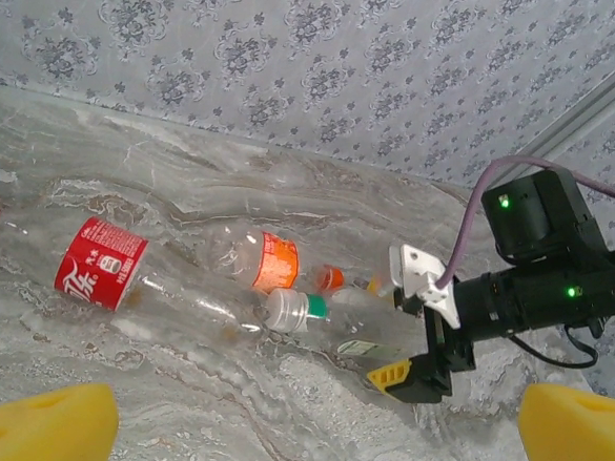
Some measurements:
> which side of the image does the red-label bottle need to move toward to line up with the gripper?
right
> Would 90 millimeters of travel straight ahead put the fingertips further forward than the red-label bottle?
nope
